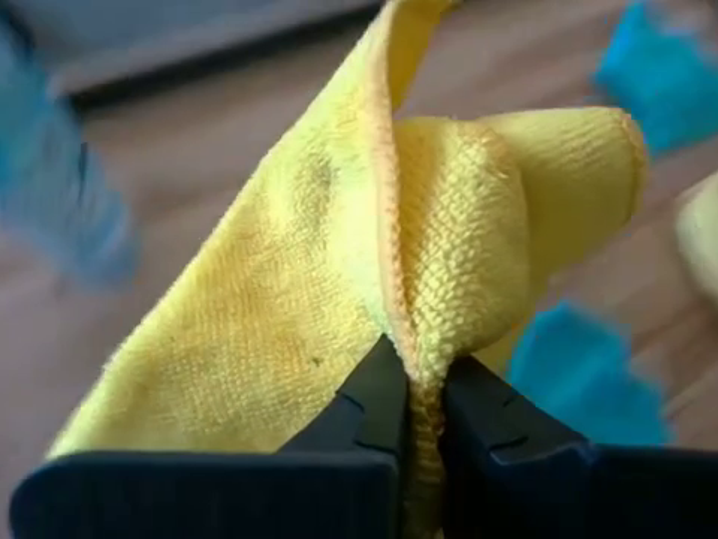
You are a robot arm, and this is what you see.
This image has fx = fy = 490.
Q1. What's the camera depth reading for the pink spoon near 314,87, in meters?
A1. can't see any pink spoon

Q2. What depth does the camera see the yellow towel near 383,285 at, in meters?
A2. 0.092

